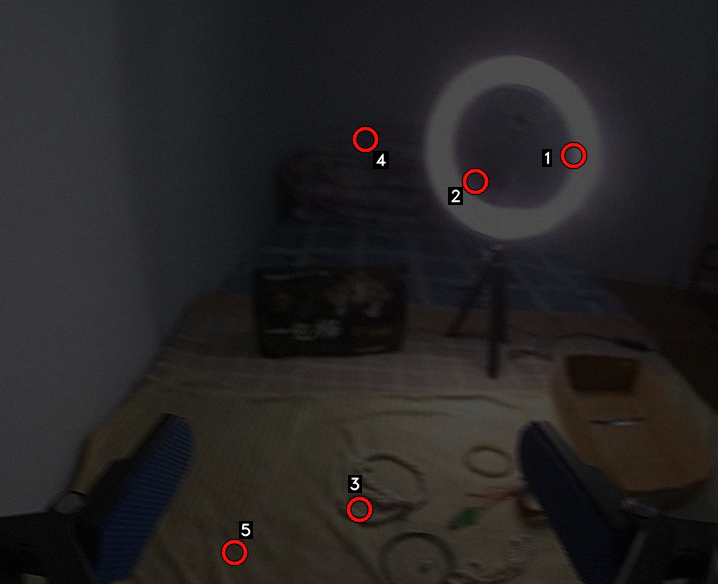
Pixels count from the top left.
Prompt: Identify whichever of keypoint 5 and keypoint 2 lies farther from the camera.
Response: Keypoint 2

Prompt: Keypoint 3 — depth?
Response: 378 millimetres

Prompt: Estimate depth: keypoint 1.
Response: 499 millimetres

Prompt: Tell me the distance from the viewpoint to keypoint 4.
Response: 1236 millimetres

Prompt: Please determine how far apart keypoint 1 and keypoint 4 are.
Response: 847 millimetres

